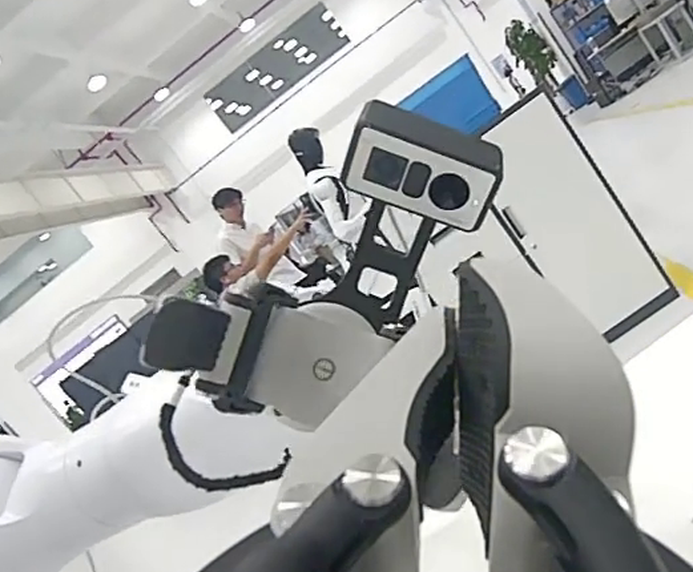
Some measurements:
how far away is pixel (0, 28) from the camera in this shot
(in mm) Pixel (0, 28) sits about 4708 millimetres away.
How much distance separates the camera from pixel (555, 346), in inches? Depth: 3.9 inches.
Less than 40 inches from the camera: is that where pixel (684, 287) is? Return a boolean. False
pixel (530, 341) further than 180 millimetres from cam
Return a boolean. False
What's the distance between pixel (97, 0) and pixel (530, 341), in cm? Estimated: 582.3 centimetres.
